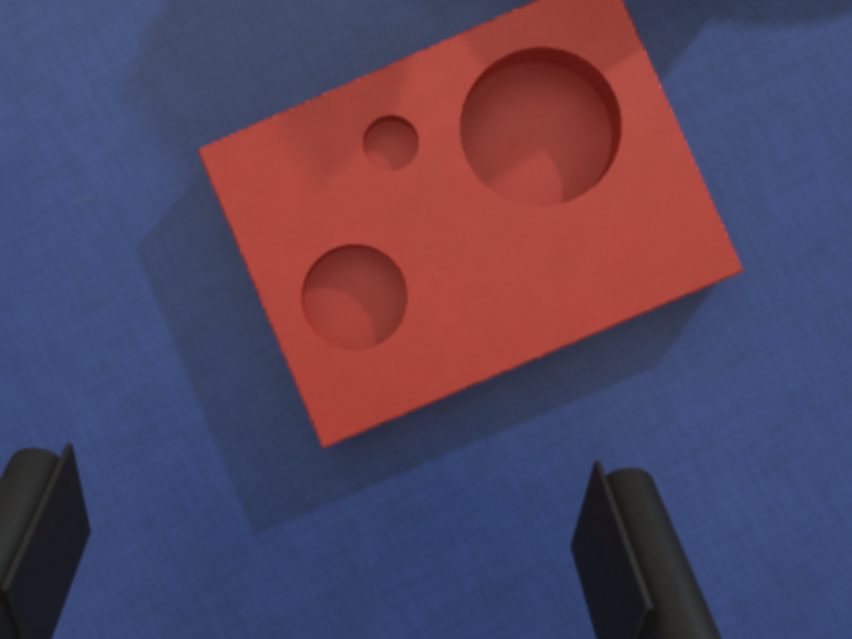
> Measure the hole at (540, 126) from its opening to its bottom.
9 mm
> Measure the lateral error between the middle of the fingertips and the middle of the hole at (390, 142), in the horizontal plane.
72 mm
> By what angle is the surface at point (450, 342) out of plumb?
90 deg
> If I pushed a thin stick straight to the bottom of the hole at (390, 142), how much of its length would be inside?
4 mm
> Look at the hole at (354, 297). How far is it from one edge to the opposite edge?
24 mm
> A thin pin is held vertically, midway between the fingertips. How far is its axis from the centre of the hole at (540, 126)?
86 mm
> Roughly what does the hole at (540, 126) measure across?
35 mm
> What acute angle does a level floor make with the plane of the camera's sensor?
4 deg
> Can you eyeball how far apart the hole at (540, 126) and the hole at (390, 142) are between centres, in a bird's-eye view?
33 mm
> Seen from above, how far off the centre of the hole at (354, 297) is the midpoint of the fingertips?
37 mm
